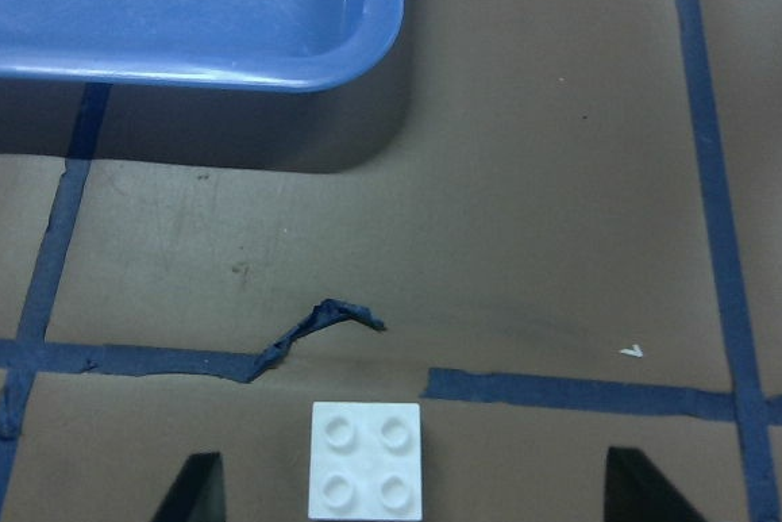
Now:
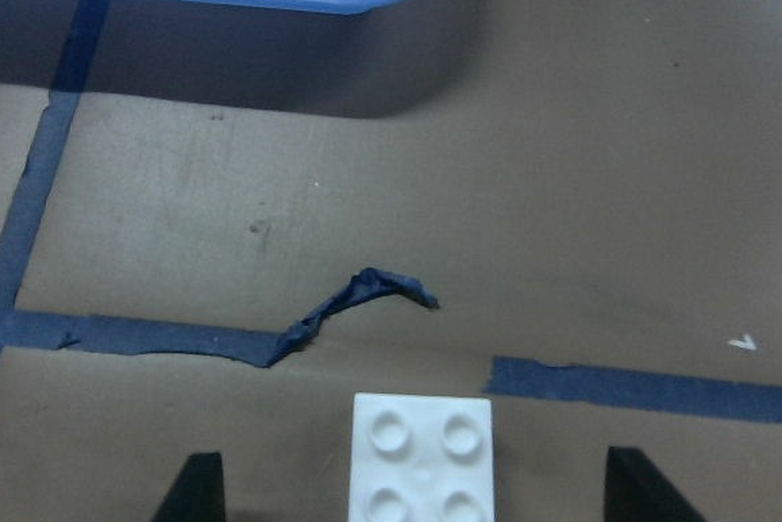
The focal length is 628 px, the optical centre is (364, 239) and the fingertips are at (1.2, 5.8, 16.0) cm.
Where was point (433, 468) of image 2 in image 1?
[374, 458]
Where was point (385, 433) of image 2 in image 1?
[336, 432]
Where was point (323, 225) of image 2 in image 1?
[291, 264]
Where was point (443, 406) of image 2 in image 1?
[382, 410]
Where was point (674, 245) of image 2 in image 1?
[578, 272]
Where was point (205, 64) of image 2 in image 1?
[193, 132]
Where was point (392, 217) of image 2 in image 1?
[347, 256]
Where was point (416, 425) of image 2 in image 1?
[361, 425]
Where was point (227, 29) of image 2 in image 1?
[209, 104]
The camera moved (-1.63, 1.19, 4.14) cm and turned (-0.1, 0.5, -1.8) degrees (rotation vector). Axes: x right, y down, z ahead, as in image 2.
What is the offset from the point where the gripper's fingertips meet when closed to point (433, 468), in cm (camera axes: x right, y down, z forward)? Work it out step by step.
Match in image 1: (374, 458)
Lens distortion: small
Corrected for the turn = (374, 458) rotated by (0.1, -0.5, 1.8) degrees = (362, 457)
Parallax in x = 362 - 433 = -71 px
Pixels from centre = 362 - 364 = -2 px
Depth = (focal length · move right - pixels from centre · move ahead) / parallax = (628 · (-1.63) - (-2) · 4.14) / (-71) = (-1023.64 - (-8.28)) / (-71) = -1015.36 / (-71) = 14.3 cm
Right of the camera = (x - centre x) · depth / focal length = (433 - 364) · 14.3 / 628 = 1.6 cm
Down from the camera = (y - centre y) · depth / focal length = (468 - 239) · 14.3 / 628 = 5.2 cm
Offset = (right, down, depth) - fingertips = (1.6, 5.2, 14.3) - (1.2, 5.8, 16.0) = (0.4, -0.6, -1.7) cm
Between the fingers? yes
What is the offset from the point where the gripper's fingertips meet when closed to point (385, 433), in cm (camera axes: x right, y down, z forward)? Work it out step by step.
Match in image 1: (336, 432)
Lens distortion: small
Corrected for the turn = (336, 432) rotated by (0.1, -0.5, 1.8) degrees = (324, 430)
Parallax in x = 324 - 385 = -61 px
Pixels from centre = 324 - 364 = -40 px
Depth = (focal length · move right - pixels from centre · move ahead) / parallax = (628 · (-1.63) - (-40) · 4.14) / (-61) = (-1023.64 - (-165.6)) / (-61) = -858.04 / (-61) = 14.1 cm
Right of the camera = (x - centre x) · depth / focal length = (385 - 364) · 14.1 / 628 = 0.5 cm
Down from the camera = (y - centre y) · depth / focal length = (433 - 239) · 14.1 / 628 = 4.4 cm
Offset = (right, down, depth) - fingertips = (0.5, 4.4, 14.1) - (1.2, 5.8, 16.0) = (-0.7, -1.4, -1.9) cm
Between the fingers? maybe
